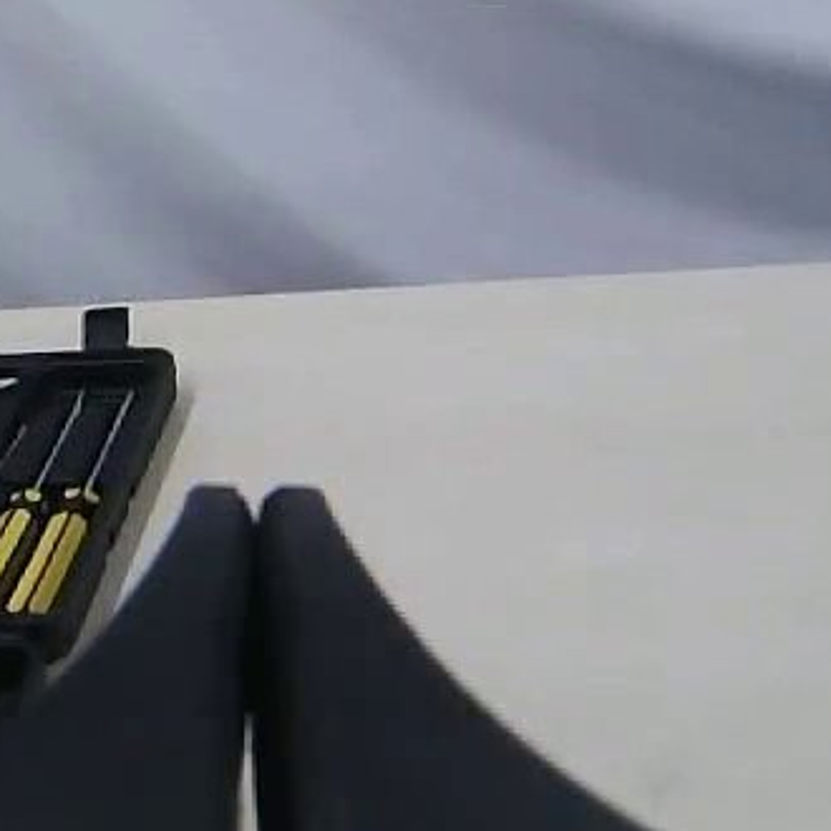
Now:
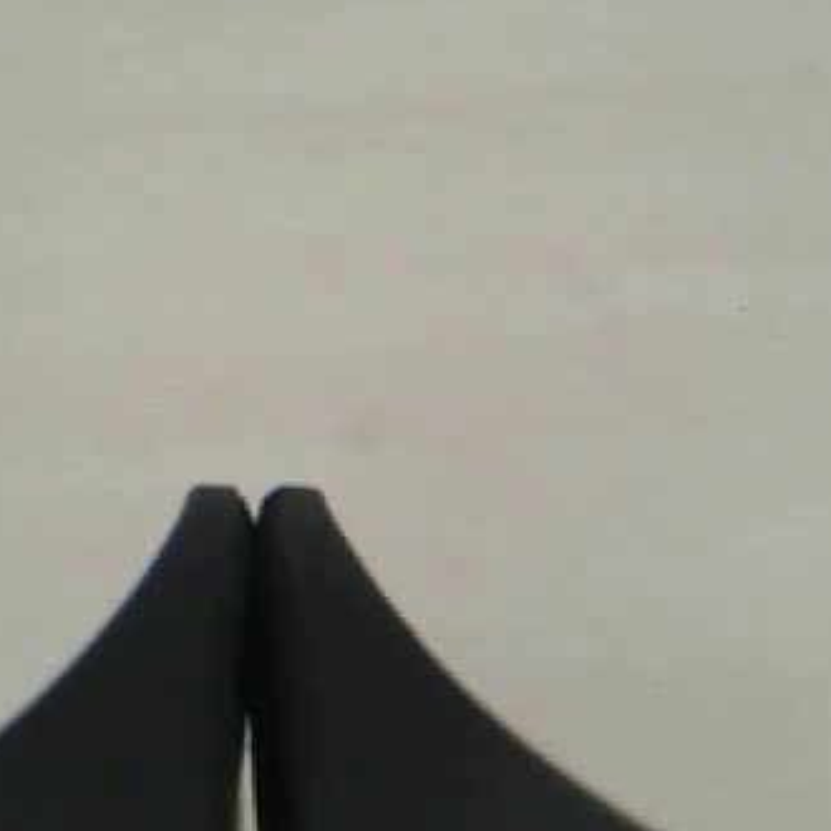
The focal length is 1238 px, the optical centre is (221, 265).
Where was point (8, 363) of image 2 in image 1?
hidden
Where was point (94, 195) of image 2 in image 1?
[417, 517]
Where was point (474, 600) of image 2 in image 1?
out of view
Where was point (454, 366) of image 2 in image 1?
[746, 716]
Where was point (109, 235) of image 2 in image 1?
[431, 560]
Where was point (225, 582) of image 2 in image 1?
on the gripper
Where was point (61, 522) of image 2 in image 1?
out of view
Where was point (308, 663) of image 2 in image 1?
on the gripper
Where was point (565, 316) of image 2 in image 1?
out of view
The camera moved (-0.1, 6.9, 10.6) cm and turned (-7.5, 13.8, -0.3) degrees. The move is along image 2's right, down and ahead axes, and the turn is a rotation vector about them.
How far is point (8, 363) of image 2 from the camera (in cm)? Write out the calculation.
Match in image 1: hidden, so can't triangulate
Depth ≈ 40.7 cm
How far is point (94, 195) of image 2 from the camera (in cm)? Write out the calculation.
Match in image 1: (417, 517)
Lens distortion: small
Corrected for the turn = (417, 517) rotated by (7.5, -13.8, 0.3) degrees = (115, 350)
Disparity in y = 350 - 195 = 155 px
Pixels from centre = 350 - 265 = 85 px
Depth = (focal length × move down - pixels from centre × move ahead) / disparity = (1238 × 6.9 - 85 × 10.6) / 155 = (8542.2 - 901) / 155 = 7641.2 / 155 = 49.3 cm
